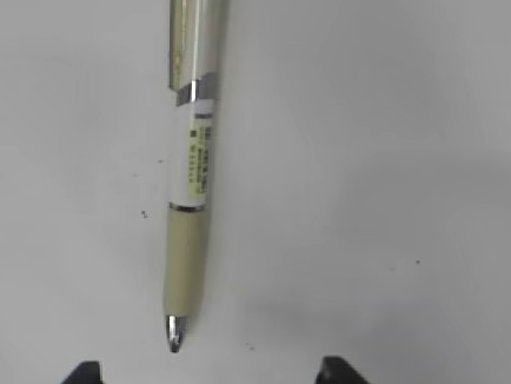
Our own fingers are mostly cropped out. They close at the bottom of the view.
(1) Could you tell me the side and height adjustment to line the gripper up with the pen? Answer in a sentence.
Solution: The move is 0.000 metres left and 0.067 metres up.
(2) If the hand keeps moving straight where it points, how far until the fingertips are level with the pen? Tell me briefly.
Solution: Around 0.091 metres forward.
